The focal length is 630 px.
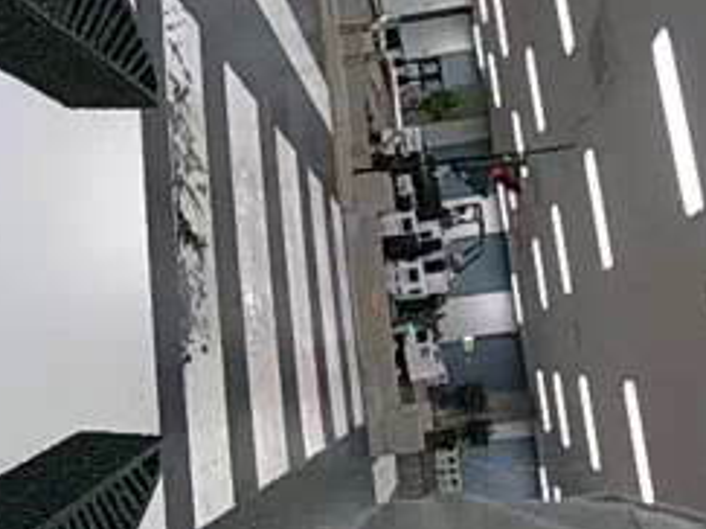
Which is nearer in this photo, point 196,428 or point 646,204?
point 196,428

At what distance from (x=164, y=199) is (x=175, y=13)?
95.1 cm

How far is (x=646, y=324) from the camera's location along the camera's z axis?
5390 mm

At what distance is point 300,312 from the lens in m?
4.387

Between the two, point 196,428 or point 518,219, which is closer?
point 196,428

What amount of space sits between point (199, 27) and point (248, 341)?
5.180 ft

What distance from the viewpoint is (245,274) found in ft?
11.003

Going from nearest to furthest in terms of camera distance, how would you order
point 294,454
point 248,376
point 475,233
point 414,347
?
point 248,376
point 294,454
point 414,347
point 475,233

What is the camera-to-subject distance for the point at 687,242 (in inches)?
165.58

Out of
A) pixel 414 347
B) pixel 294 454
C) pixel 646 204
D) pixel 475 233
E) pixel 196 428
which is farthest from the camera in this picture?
pixel 475 233

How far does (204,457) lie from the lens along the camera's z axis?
8.289 feet

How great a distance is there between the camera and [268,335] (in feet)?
11.796

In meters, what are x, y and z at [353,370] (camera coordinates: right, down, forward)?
(0.007, 1.019, 6.070)

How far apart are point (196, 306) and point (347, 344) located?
11.320 ft

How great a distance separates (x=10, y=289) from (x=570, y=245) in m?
8.226

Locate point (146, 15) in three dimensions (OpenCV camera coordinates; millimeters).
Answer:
(-816, -988, 2557)

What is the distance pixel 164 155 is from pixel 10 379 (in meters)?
2.235

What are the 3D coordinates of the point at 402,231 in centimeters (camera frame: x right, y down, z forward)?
(76.0, -50.7, 959.4)

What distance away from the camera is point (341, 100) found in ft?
23.123

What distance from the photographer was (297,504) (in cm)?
370.9

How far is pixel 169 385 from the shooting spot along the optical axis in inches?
91.80

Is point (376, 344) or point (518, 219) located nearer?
point (376, 344)

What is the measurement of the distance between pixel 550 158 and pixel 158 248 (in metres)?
7.139
